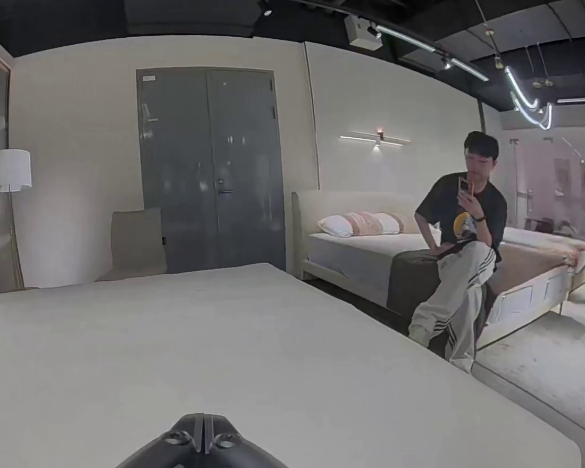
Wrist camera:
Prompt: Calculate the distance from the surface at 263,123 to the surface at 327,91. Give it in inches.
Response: That's roughly 37.1 in.

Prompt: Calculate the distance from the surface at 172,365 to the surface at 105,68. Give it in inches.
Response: That's roughly 123.6 in.

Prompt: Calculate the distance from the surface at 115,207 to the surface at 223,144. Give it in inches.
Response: That's roughly 48.8 in.

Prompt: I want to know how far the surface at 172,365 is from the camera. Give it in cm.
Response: The surface at 172,365 sits about 52.0 cm away.

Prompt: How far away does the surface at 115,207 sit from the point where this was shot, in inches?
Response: I'd say 99.2 in.

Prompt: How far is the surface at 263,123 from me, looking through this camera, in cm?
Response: Roughly 311.9 cm from the viewpoint.

